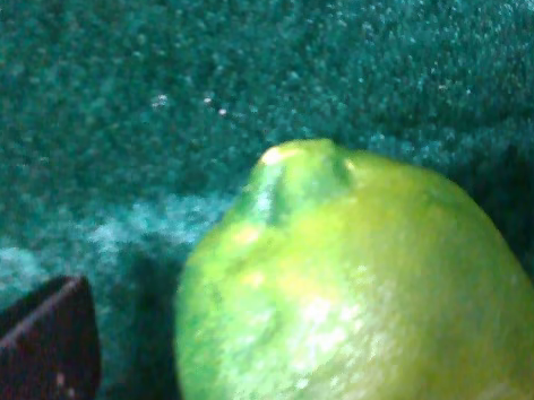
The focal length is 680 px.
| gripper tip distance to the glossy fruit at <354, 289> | 1.2 in |
